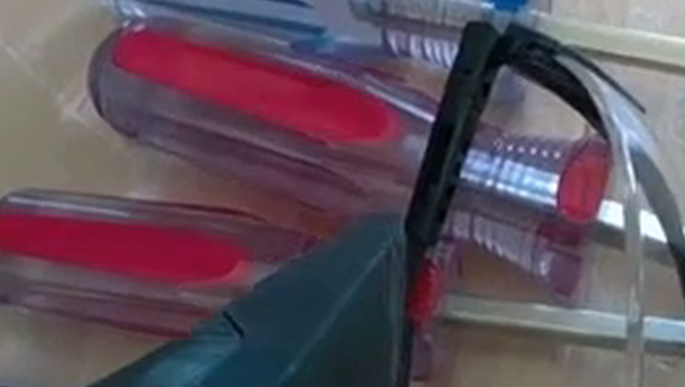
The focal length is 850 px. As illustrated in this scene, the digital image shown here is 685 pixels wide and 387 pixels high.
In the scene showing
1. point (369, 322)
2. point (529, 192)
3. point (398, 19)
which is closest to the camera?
point (369, 322)

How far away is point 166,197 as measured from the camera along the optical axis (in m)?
0.187

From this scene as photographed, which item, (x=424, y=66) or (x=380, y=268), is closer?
(x=380, y=268)

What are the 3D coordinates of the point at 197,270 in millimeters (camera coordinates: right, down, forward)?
(-25, 13, 155)

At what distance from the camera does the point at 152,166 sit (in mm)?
191

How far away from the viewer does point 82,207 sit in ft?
0.547

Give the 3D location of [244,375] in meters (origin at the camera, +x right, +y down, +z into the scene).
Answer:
(-0.007, 0.014, 0.068)

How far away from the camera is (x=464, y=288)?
15.5 centimetres

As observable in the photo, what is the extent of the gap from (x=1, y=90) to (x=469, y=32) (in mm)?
121

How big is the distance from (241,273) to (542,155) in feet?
0.184

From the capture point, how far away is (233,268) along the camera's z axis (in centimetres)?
15.4

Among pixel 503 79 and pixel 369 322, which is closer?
pixel 369 322

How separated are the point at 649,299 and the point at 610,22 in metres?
0.064

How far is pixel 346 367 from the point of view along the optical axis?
0.083 metres

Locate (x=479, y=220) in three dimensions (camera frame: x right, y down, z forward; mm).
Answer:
(23, 5, 143)

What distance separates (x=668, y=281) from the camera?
0.144m

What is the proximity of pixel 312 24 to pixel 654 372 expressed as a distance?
3.57 inches

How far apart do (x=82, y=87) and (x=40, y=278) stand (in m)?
0.056

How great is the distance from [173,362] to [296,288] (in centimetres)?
1.6

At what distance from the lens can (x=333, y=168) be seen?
0.499 feet

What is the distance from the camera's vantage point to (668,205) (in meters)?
0.139

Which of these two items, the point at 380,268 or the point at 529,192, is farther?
the point at 529,192

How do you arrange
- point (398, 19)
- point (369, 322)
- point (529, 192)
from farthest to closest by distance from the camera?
point (398, 19) → point (529, 192) → point (369, 322)
